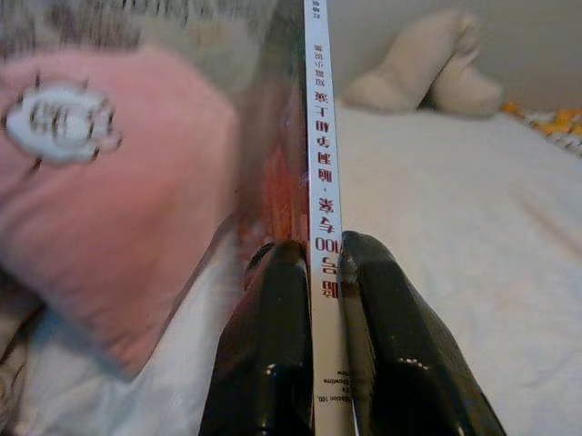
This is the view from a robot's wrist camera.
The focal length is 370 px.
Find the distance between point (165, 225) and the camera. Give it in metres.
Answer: about 0.321 m
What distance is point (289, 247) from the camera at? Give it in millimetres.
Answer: about 91 mm
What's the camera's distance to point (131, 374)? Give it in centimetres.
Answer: about 30.7 cm
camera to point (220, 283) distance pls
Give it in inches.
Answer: about 14.7 in
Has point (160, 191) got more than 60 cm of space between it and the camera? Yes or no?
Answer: no
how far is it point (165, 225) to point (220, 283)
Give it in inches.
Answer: about 3.5 in
